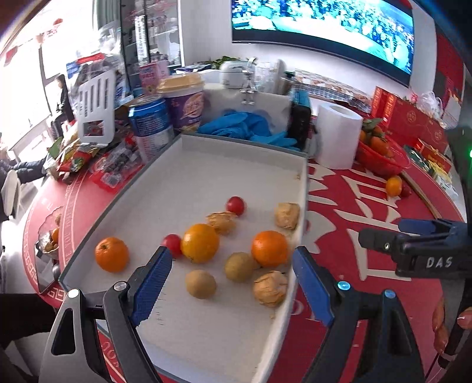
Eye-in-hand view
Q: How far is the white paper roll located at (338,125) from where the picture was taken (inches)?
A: About 8.7 inches.
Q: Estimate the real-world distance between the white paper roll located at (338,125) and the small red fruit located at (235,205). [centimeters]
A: About 19.8 centimeters.
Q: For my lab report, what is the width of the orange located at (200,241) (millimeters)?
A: About 32 millimeters across.
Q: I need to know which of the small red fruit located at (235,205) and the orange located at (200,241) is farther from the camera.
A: The small red fruit sits farther back.
